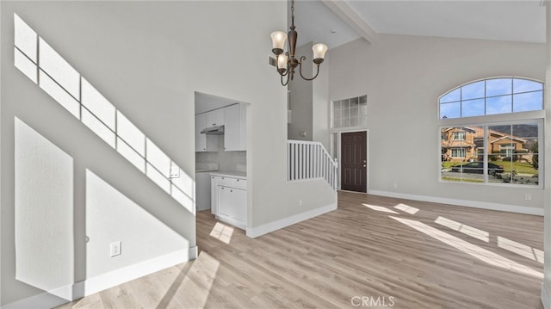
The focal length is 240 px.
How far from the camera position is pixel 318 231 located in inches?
147

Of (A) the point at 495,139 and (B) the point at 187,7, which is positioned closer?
(B) the point at 187,7

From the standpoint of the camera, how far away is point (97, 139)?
83.3 inches

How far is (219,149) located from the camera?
5.61m

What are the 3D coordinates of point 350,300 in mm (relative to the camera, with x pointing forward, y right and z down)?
(1974, 633, 1229)

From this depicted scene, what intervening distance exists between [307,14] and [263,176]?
4.92m

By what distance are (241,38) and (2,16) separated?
2287 millimetres

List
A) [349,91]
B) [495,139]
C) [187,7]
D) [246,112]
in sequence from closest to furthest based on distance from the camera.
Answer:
[187,7]
[246,112]
[495,139]
[349,91]

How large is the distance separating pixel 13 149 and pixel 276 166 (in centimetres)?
288

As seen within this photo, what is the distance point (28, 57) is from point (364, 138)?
24.0ft

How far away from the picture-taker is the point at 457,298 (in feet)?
6.57

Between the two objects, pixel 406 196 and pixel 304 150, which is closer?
pixel 304 150

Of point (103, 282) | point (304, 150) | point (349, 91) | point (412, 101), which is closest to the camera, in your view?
point (103, 282)

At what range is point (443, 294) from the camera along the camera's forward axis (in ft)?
6.73

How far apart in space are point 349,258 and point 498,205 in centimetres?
469

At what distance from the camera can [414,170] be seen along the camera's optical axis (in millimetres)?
6312

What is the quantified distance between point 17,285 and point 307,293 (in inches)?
88.9

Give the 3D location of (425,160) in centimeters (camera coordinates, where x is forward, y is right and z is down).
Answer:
(614, 392, 16)

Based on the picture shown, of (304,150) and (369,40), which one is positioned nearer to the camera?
(304,150)

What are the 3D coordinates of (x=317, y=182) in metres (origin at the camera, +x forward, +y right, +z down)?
(4.64, 0.83, 0.56)

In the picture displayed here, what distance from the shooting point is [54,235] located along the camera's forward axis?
192 cm

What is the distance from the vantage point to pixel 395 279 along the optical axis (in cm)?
230

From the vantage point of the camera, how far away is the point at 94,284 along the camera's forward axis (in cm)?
210
